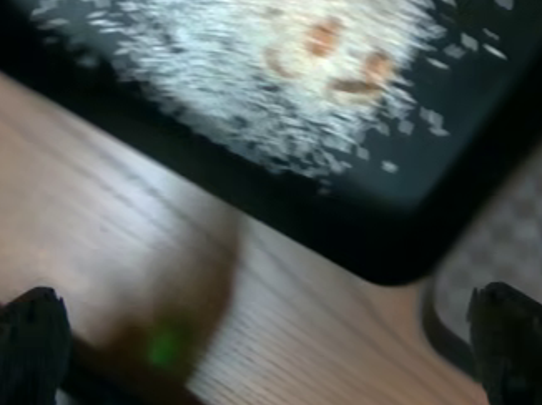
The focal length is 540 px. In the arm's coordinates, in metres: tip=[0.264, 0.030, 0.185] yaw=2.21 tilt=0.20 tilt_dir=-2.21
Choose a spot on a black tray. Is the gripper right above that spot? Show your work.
Black tray: pixel (379, 221)
Going straight down, the gripper lands at: (283, 92)
Error right in the image ~ 0.055 m
Error up in the image ~ -0.072 m
Image right, in the arm's axes = (cos(yaw), sin(yaw)) = (cos(2.21), sin(2.21)) = (-0.597, 0.803)
Image up, in the arm's axes = (-sin(yaw), cos(yaw)) = (-0.803, -0.597)
Move = error right * image right + error up * image up = 0.055 * (-0.597, 0.803) + (-0.072) * (-0.803, -0.597) = (0.025, 0.087) m
New position = tip + move = (0.264, 0.030) + (0.025, 0.087) = (0.289, 0.117) m
Distance to move = sqrt(0.025**2 + 0.087**2) = 0.091 m
Lined up (within 0.02 m)? 0.091 >= 0.02, so no
